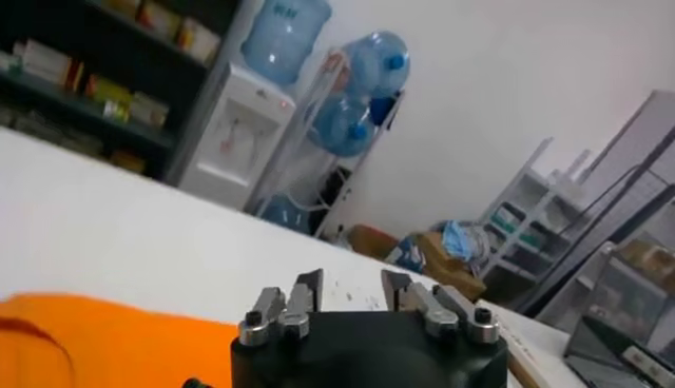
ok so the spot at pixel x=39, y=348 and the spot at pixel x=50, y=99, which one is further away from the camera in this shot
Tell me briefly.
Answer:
The spot at pixel x=50, y=99, by depth.
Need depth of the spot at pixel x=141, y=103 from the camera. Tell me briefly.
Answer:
Somewhere near 1.51 m.
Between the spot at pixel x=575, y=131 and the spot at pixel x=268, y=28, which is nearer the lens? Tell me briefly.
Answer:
The spot at pixel x=268, y=28, I think.
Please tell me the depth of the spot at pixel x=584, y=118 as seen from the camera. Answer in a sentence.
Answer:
It's roughly 2.47 m from the lens.
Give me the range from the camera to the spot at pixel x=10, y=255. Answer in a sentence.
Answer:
The depth is 0.30 m.
